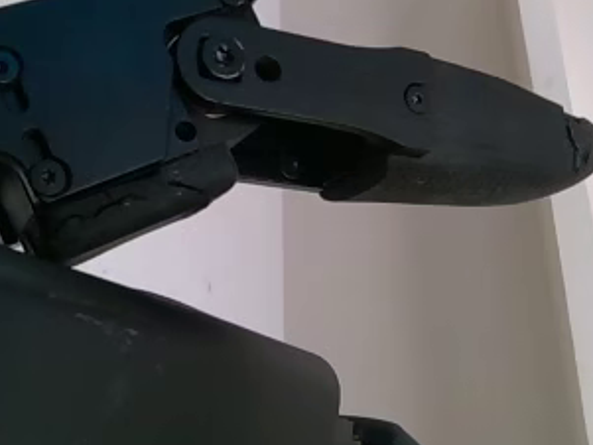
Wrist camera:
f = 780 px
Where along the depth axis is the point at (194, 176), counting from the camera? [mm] Its depth is about 84 mm.
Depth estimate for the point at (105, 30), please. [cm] The camera is 8 cm from the point at (105, 30).
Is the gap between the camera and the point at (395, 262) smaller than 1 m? Yes.
